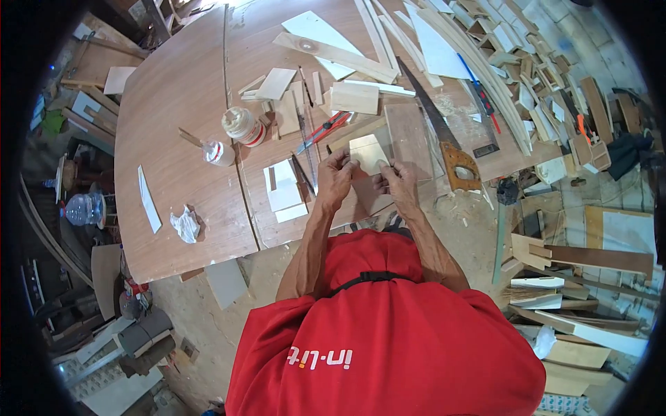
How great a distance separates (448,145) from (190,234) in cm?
78.5

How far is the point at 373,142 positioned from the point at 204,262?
24.02 inches

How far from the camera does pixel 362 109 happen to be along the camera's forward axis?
0.519 metres

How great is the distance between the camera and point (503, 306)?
53.61 inches

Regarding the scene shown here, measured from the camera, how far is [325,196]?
0.385 metres

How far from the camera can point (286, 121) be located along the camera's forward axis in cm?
53.3

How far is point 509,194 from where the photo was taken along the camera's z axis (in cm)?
124.3

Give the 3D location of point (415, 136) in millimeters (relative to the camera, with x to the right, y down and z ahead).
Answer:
(181, -204, 502)

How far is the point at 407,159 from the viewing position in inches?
20.08

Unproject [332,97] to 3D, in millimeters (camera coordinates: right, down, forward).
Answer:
(-34, -320, 515)

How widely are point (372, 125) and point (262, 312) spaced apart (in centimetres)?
50.5

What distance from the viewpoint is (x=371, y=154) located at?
429 millimetres

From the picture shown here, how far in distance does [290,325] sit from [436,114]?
60.5 cm

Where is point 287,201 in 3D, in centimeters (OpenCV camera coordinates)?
(-14.4, -3.4, 52.0)

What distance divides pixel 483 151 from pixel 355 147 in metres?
0.424

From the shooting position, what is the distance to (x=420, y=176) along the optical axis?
0.517 m

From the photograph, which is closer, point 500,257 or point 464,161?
point 464,161

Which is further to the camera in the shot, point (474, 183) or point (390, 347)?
point (474, 183)

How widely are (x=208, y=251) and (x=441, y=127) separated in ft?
2.591

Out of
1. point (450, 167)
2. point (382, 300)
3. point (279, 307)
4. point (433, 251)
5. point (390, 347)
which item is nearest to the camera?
point (390, 347)

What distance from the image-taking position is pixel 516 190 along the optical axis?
4.109 feet

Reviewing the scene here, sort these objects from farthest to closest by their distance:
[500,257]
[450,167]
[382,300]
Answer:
[500,257] > [450,167] > [382,300]

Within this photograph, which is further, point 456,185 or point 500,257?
point 500,257
